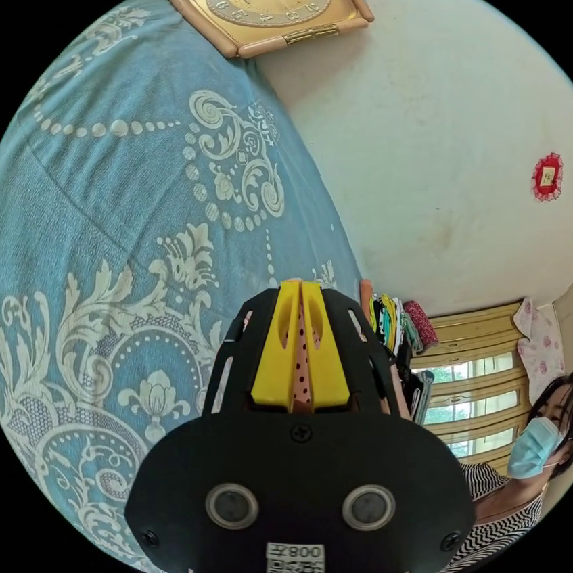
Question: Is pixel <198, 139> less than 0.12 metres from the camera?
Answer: no

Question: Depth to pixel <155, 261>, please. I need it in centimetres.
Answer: 16.8

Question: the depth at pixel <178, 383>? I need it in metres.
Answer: 0.167

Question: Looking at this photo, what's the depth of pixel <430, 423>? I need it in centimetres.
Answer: 134.6

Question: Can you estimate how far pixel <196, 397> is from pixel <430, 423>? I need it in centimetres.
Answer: 244.4

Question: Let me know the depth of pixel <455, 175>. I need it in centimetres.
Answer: 54.3

